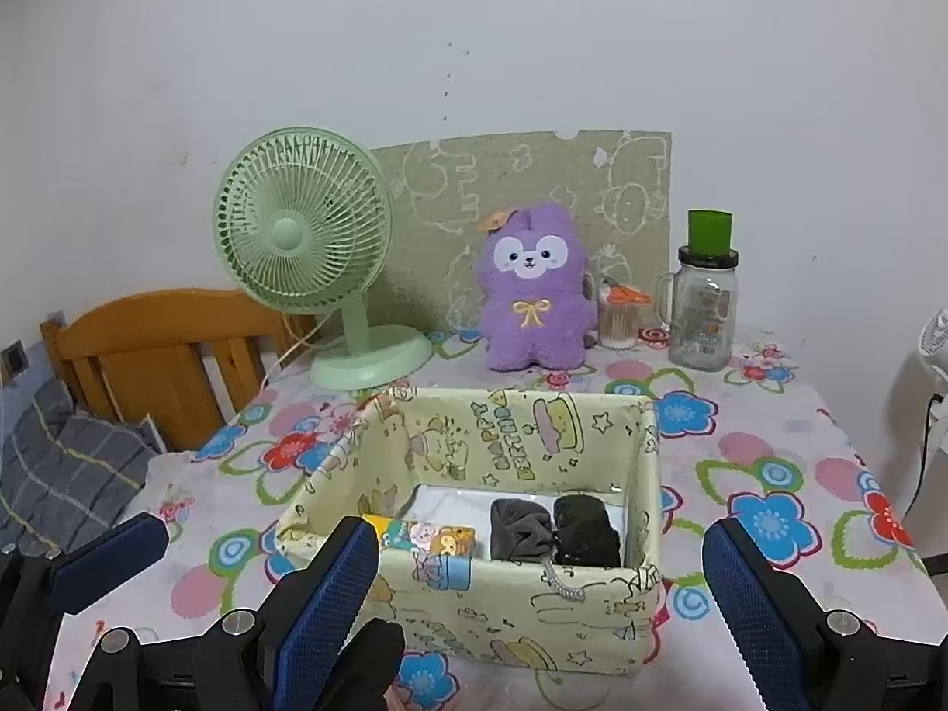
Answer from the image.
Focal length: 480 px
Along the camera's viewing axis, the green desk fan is 41.8 centimeters out.
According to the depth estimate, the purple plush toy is 55.9 centimeters from the camera.
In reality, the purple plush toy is 11.9 centimeters wide.
